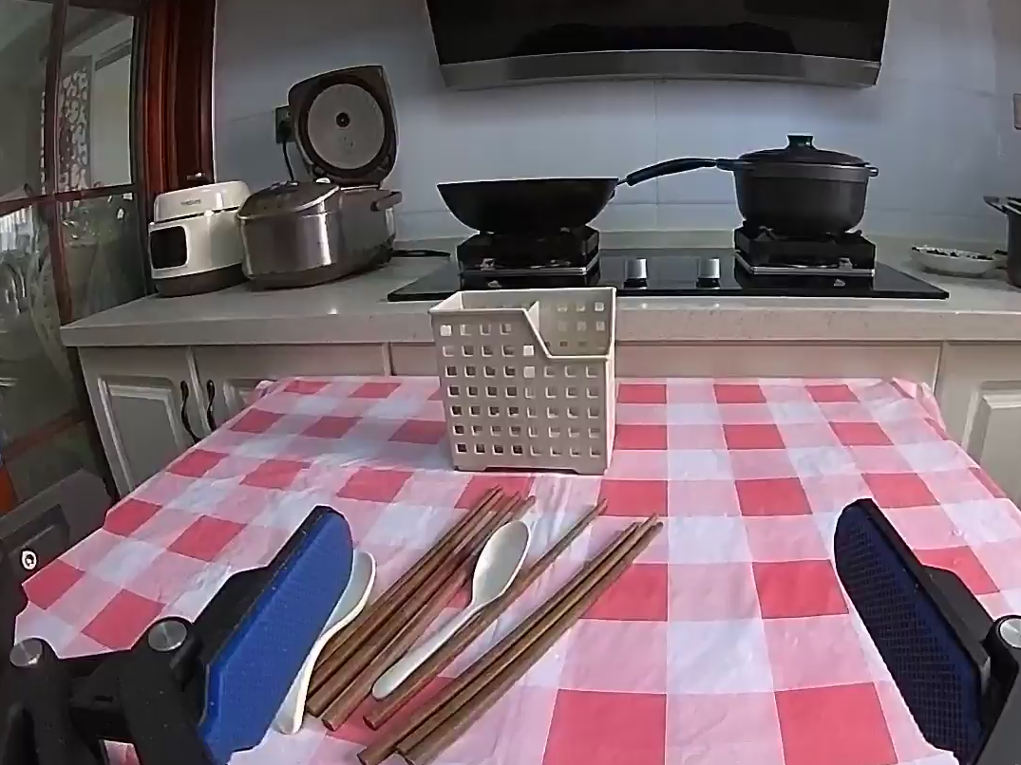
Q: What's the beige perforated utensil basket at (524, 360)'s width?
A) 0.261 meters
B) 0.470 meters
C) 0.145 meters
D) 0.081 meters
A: C)
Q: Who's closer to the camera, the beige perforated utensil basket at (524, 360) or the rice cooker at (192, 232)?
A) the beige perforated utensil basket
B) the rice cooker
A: A)
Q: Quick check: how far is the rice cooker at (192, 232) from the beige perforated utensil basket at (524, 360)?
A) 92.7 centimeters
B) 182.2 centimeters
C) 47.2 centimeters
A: A)
